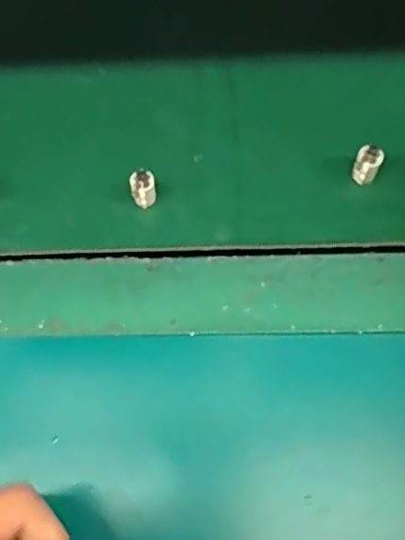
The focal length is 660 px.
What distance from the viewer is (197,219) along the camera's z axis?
412 mm

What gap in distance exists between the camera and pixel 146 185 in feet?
1.32

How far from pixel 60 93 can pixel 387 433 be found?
0.28 metres

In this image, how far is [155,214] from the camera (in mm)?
417

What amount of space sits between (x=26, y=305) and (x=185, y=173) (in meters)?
0.13

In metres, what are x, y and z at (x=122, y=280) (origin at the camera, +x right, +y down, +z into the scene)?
(-0.048, 0.006, 0.391)

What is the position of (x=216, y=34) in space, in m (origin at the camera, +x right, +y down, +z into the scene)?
(0.012, -0.218, 0.621)

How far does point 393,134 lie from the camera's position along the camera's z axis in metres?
0.42

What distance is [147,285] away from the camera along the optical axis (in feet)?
1.28

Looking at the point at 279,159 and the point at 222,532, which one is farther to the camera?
the point at 279,159

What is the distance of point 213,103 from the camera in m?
0.43

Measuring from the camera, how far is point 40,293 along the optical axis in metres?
0.39

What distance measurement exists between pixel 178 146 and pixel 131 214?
53 millimetres

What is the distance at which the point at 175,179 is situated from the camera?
421mm

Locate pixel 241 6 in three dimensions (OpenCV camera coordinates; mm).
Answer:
(35, -241, 617)

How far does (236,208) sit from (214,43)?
269mm

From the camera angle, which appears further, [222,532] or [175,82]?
[175,82]

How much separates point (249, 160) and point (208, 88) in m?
0.06

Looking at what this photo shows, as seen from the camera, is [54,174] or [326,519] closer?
[326,519]

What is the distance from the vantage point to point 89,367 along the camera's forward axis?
37.5 cm

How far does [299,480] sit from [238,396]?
0.188 feet
